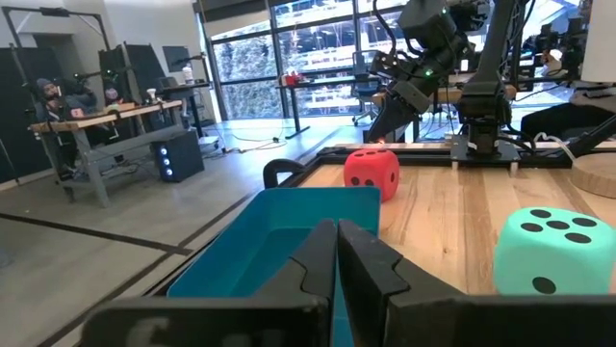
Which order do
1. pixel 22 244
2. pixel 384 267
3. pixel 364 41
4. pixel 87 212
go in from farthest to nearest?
pixel 364 41, pixel 87 212, pixel 22 244, pixel 384 267

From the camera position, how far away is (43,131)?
9.475 feet

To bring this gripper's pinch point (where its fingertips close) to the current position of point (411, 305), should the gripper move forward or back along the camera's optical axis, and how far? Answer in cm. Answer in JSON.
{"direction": "back", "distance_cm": 5.9}

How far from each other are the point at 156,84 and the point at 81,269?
2.45 metres

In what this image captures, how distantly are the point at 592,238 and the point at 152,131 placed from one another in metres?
4.01

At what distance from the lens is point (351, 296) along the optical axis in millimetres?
85

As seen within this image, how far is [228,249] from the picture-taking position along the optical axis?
15.38 inches

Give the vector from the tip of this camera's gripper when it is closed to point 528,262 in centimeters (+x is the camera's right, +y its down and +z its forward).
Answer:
(18.5, 5.8, 16.6)

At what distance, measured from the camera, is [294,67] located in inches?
191.48

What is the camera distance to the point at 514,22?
615 mm

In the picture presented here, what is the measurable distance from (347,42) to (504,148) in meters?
4.21

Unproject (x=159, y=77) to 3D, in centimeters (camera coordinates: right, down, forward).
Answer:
(-185.5, -121.5, 381.4)

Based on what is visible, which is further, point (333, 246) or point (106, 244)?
point (106, 244)

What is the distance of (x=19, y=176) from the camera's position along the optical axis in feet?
13.43

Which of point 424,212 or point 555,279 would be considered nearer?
point 555,279

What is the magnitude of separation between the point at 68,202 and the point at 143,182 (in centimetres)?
75.4

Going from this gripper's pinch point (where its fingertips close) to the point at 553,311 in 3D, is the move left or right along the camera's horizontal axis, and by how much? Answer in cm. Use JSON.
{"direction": "right", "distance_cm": 1.8}

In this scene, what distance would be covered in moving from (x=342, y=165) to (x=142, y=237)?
7.118 ft

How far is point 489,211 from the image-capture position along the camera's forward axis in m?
0.48

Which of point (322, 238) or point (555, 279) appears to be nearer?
point (322, 238)

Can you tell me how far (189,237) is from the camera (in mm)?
2293

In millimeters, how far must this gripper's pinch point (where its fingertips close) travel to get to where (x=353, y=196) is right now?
351

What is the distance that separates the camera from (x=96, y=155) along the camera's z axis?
295.6 cm

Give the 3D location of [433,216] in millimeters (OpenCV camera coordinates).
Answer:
(193, 62, 486)

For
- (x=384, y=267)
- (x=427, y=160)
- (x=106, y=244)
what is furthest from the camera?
(x=106, y=244)

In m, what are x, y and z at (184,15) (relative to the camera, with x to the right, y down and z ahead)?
(-1.928, -2.460, 4.746)

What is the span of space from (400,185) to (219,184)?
2.90 metres
